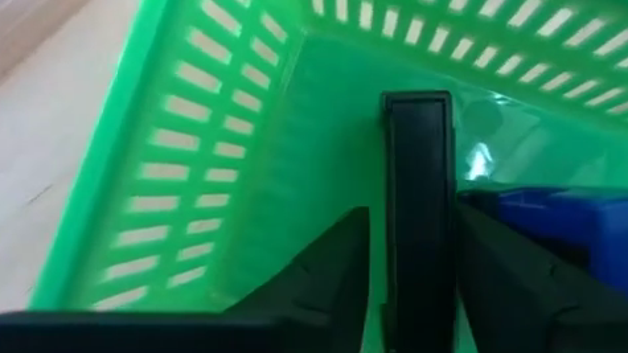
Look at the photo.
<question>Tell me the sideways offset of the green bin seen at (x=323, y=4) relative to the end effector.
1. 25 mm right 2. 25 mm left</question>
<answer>2</answer>
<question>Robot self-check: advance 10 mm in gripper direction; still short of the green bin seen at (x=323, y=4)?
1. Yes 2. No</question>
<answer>1</answer>
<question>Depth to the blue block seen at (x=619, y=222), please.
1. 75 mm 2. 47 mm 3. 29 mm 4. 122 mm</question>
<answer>1</answer>
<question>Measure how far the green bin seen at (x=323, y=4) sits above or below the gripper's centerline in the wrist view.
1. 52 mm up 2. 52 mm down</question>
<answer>1</answer>
